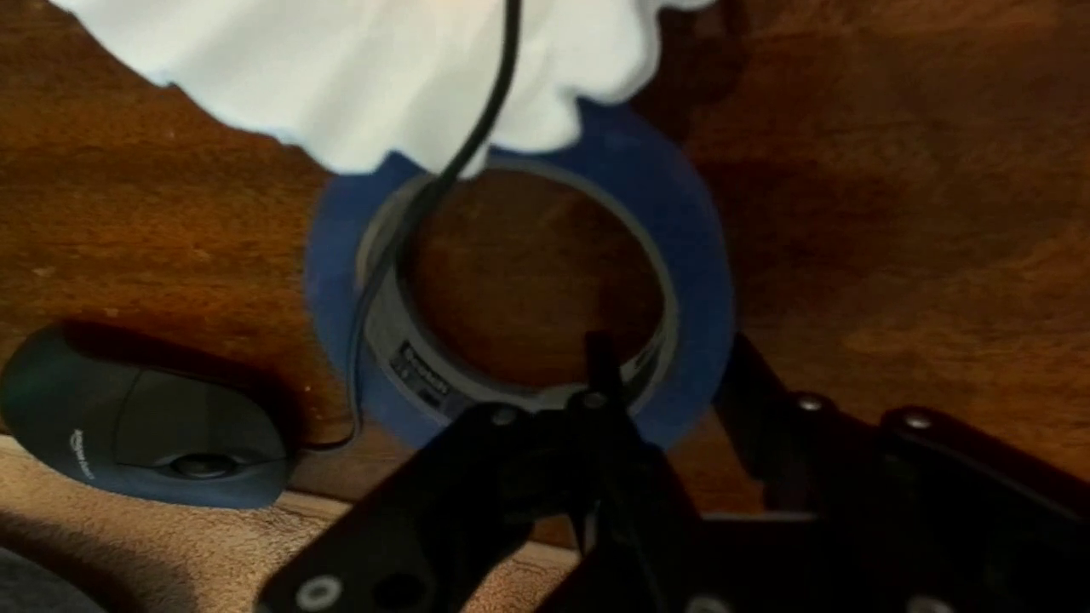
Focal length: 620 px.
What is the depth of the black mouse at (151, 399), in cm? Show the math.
Physical size ≈ 5.3 cm
Endpoints: (124, 494), (168, 344)
Size in the image = √((168 - 124)² + (494 - 344)²) = 156 px
Distance = focal length × physical size / size in the image = 620 × 5.3 / 156 = 21.1 cm
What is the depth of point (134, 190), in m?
0.190
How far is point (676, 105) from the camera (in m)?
0.149
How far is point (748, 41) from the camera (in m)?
0.141
